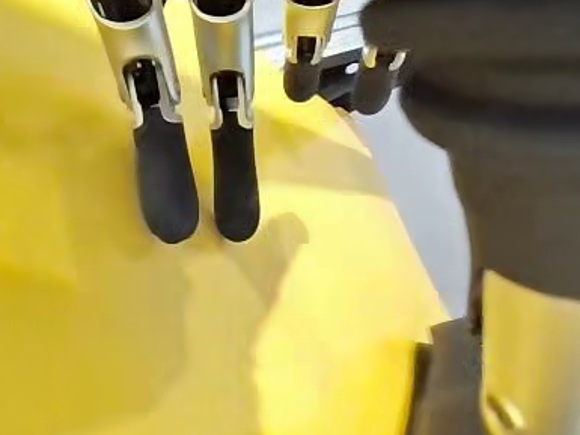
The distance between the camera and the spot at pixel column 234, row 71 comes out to 119 mm.
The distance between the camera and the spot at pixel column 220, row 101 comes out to 125 mm.
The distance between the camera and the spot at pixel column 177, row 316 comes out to 113 mm.
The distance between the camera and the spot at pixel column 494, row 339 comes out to 70 mm.
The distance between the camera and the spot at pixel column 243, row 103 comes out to 127 mm.
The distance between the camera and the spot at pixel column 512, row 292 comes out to 64 mm.
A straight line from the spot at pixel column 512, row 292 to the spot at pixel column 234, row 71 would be 84 mm long.
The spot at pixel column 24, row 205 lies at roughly 94 mm from the camera.
